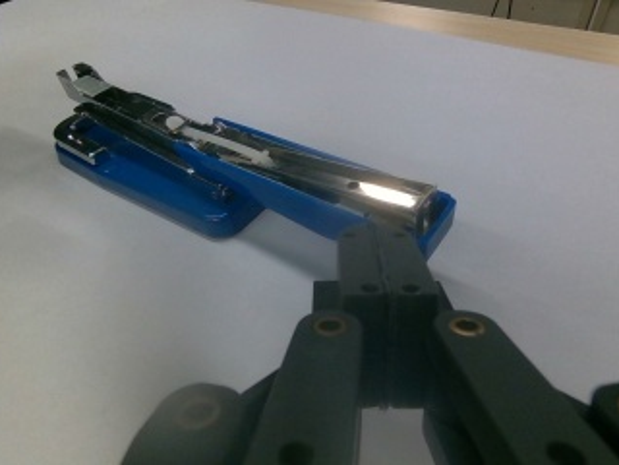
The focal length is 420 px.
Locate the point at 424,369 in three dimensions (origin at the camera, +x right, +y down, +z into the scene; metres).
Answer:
(0.021, 0.025, 0.076)

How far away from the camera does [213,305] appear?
0.16 metres

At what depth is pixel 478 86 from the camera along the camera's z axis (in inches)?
9.47

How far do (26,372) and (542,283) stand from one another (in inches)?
7.17

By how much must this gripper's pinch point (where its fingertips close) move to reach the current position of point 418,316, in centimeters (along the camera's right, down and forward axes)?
(0.4, 0.9, -3.8)

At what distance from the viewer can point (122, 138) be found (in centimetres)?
20.7

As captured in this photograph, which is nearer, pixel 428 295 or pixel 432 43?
pixel 428 295

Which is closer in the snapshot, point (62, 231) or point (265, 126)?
point (62, 231)

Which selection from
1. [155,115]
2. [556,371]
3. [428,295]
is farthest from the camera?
[155,115]

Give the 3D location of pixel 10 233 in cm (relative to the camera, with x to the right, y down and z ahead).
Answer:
(-13.7, 0.0, 20.0)

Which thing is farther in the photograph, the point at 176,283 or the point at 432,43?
the point at 432,43

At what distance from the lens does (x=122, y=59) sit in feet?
1.07

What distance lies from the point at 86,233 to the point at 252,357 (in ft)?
0.34

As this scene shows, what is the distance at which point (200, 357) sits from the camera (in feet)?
0.47

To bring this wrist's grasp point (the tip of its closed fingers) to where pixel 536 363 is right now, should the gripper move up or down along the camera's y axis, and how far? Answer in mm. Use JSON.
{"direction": "down", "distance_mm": 34}

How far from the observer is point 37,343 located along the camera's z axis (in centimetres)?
15.6

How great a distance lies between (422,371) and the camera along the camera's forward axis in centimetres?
7.6

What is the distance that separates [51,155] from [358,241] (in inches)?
8.65

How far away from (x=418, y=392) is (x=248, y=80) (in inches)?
9.71

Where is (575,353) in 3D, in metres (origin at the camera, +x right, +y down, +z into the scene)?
(0.083, 0.038, 0.126)

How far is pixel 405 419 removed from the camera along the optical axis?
0.386ft

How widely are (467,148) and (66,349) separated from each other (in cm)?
18.9

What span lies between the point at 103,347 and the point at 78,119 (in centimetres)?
13.9

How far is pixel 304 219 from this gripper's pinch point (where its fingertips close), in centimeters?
4.4

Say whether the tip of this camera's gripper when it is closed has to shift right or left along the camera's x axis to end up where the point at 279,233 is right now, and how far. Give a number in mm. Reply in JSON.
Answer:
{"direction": "left", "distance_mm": 28}

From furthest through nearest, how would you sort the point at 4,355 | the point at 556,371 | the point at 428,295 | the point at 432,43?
the point at 432,43
the point at 4,355
the point at 556,371
the point at 428,295

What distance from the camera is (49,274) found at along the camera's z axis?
0.18 meters
